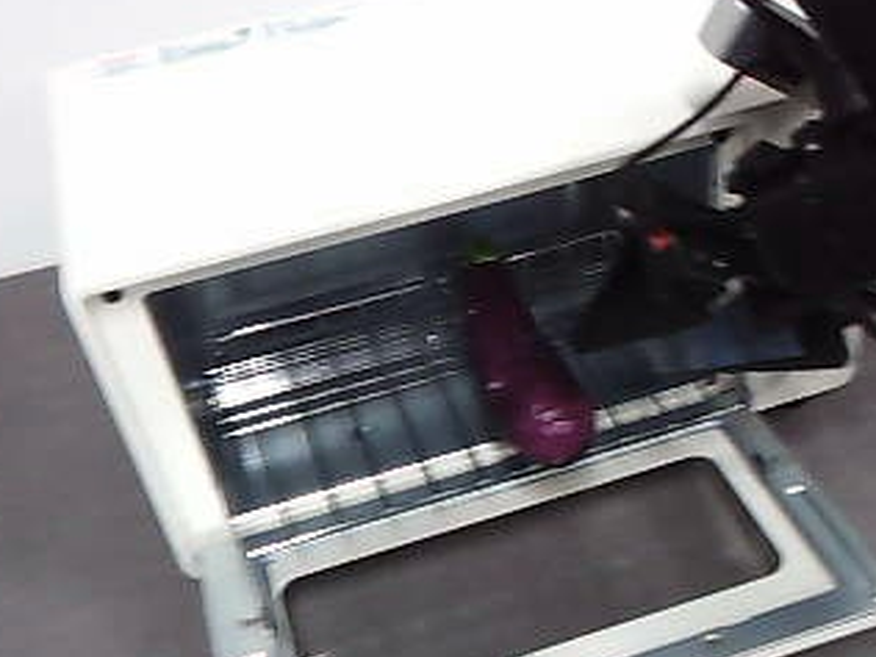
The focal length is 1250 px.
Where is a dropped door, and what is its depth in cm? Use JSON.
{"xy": [519, 614], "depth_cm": 61.9}
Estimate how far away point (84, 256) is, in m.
0.506
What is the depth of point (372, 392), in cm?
69.6
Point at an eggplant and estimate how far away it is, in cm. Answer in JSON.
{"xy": [525, 367], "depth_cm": 56.9}
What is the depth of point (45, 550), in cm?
68.4
